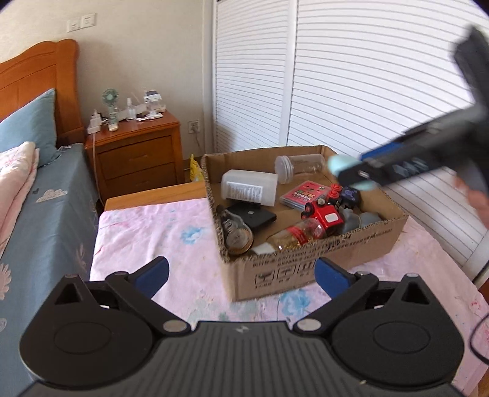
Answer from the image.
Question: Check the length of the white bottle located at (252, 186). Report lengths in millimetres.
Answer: Approx. 80 millimeters.

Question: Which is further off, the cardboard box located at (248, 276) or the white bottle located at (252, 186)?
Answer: The white bottle.

